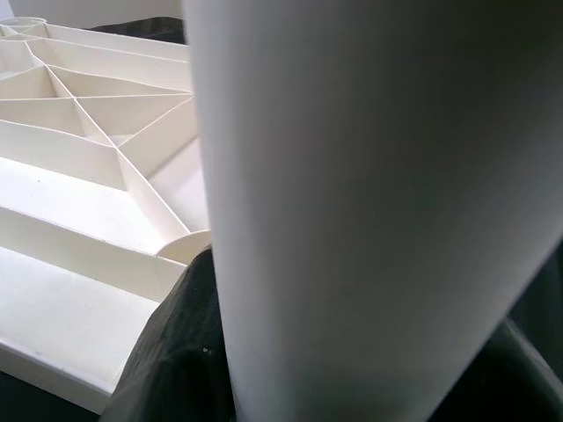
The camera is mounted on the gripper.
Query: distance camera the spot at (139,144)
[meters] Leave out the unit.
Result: 0.24
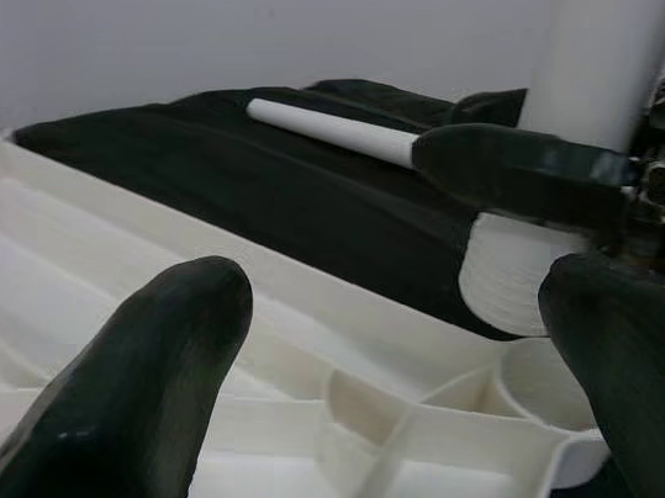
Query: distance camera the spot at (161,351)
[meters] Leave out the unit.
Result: 0.07
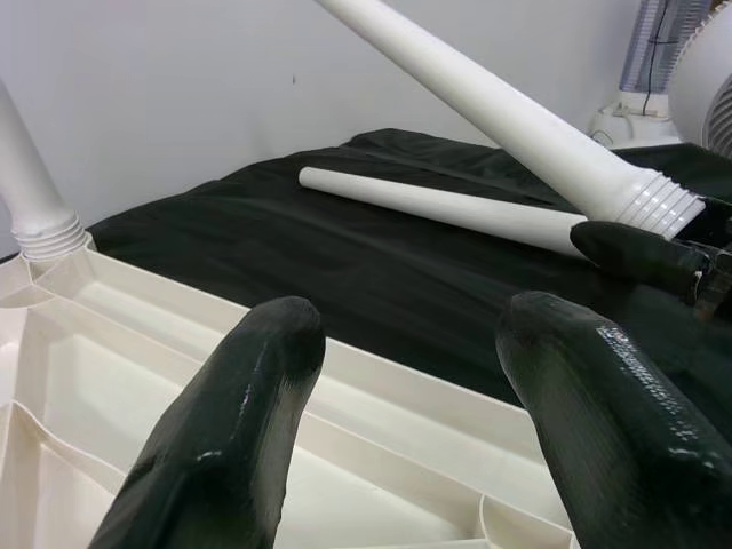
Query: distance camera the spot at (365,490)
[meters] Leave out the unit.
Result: 0.21
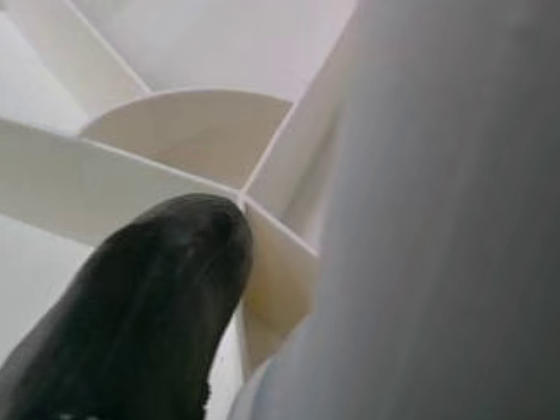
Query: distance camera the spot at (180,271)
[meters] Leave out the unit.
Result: 0.07
